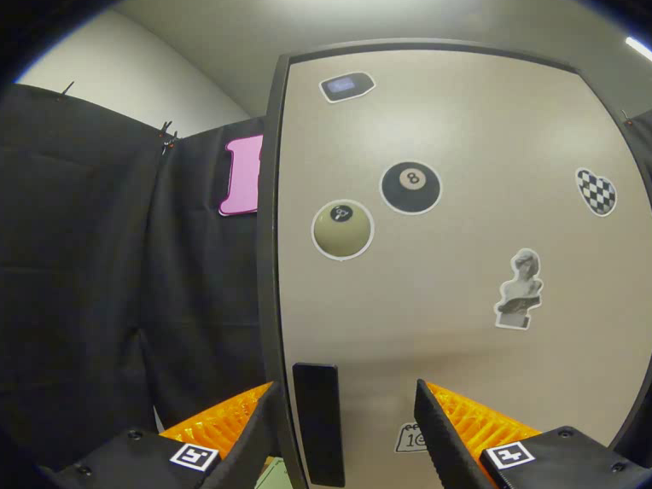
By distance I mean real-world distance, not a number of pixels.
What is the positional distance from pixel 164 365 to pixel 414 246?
87.0cm

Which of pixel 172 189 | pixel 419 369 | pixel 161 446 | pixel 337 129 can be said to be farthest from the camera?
pixel 172 189

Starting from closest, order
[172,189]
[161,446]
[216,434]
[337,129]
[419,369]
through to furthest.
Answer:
[161,446] < [216,434] < [419,369] < [337,129] < [172,189]

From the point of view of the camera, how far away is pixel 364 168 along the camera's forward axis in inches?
7.60

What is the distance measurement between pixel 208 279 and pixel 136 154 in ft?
2.689

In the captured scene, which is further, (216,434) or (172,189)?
(172,189)

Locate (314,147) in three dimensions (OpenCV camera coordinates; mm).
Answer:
(-10, -89, 207)

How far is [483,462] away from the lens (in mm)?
48

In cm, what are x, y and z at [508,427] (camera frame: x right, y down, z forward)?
(7.2, 8.1, 6.6)

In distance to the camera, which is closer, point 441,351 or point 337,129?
point 441,351

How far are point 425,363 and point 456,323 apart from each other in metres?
0.037

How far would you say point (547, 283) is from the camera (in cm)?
14.7

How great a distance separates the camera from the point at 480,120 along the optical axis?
185 mm

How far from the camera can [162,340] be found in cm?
69.3

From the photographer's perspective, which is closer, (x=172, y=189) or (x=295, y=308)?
(x=295, y=308)

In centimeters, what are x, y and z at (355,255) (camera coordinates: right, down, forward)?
(1.9, 0.8, 17.9)

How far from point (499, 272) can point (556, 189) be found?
0.102 m

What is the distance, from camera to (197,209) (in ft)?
2.607

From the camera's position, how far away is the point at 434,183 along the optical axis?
180 mm

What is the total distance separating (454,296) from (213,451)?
0.538ft

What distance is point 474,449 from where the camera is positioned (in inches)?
2.31

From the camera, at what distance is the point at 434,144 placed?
187mm

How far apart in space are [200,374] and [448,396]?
2.586ft
